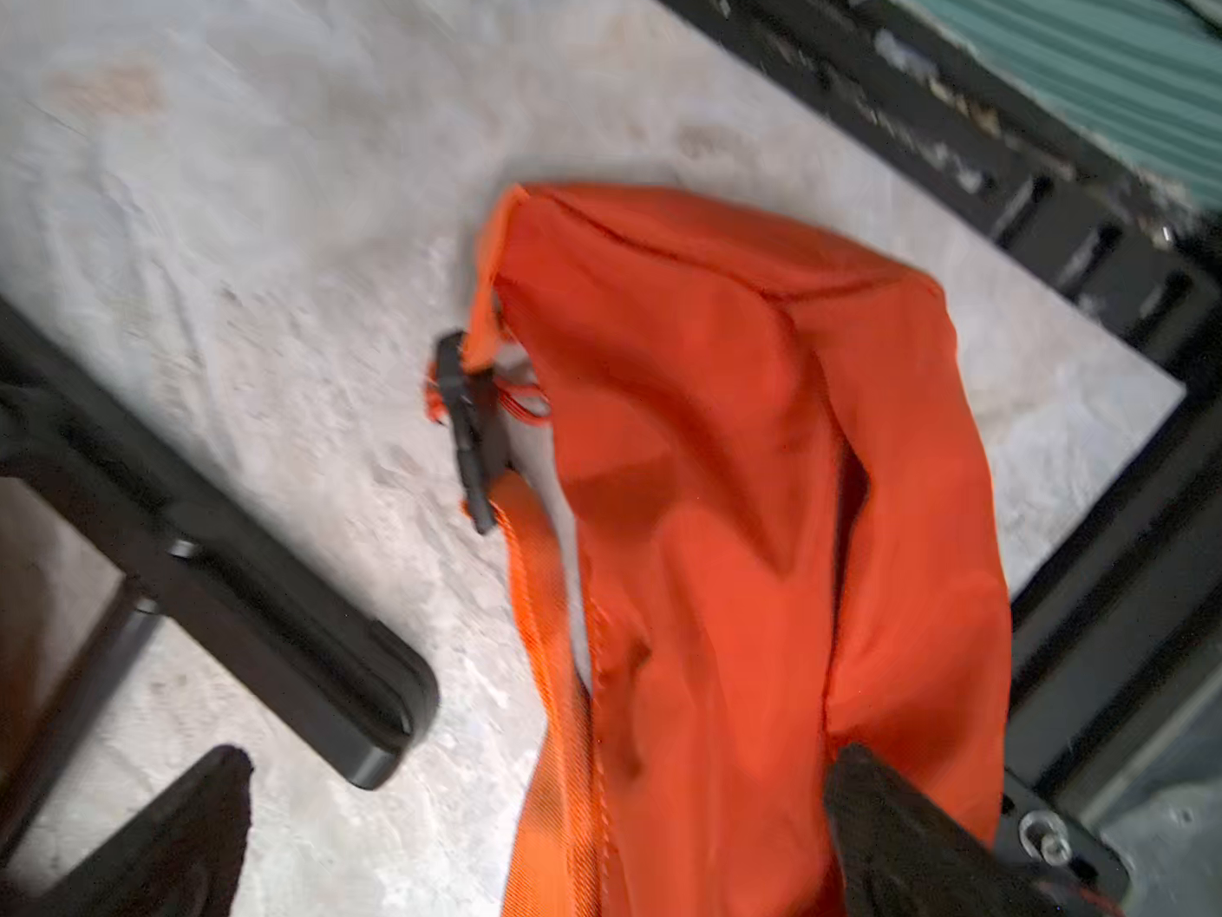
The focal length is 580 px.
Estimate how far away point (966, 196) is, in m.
0.222
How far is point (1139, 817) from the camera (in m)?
0.208
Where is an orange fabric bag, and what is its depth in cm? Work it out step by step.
Position in the image: (774, 479)
Opposite edges: (511, 588), (998, 559)
Apparent span = sqrt((998 - 511)**2 + (588 - 559)**2) = 488 px
True span ~ 14.9 cm
Depth = focal length * true span / apparent span = 580 * 14.9 / 488 = 17.7 cm
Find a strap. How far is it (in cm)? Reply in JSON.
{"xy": [549, 916], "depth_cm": 23.1}
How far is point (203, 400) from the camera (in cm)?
25.7
